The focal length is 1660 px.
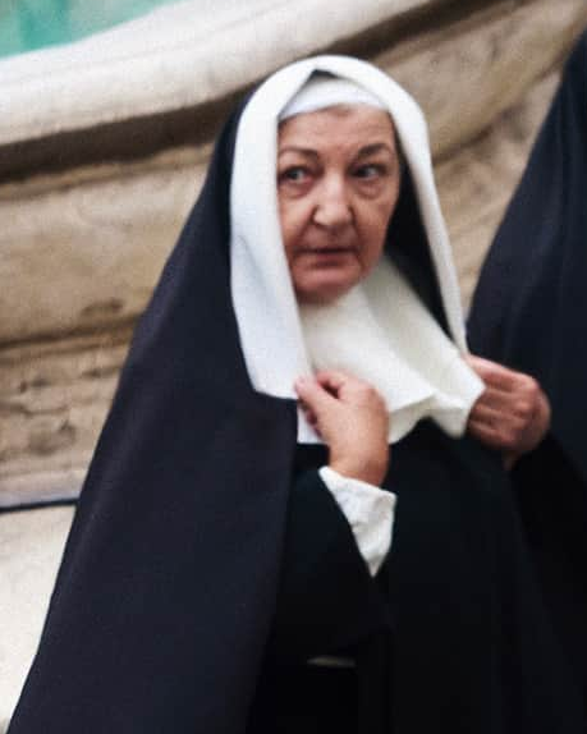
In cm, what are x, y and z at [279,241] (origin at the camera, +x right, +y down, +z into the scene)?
(-1, -12, 165)

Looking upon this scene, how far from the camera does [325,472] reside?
1.63 meters

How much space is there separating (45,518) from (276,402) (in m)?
0.30

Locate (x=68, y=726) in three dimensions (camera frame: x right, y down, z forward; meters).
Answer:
(-0.23, 0.36, 1.65)

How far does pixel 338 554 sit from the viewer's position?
1615 mm

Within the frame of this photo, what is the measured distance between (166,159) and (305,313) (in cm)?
22

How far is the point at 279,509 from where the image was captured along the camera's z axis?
1627mm

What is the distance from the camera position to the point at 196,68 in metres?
1.72

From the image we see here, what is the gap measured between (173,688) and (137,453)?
9.5 inches

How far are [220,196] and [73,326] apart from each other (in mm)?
219

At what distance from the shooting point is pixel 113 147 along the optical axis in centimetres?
175

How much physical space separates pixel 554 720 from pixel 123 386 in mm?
548

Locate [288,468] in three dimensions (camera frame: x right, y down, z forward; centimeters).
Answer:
(-1, 10, 163)

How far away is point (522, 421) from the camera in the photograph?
163cm

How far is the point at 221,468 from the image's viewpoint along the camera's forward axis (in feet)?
5.39

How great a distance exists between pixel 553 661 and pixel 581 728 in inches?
2.7

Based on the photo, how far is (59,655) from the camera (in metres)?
1.68

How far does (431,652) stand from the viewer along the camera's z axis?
1.61 metres
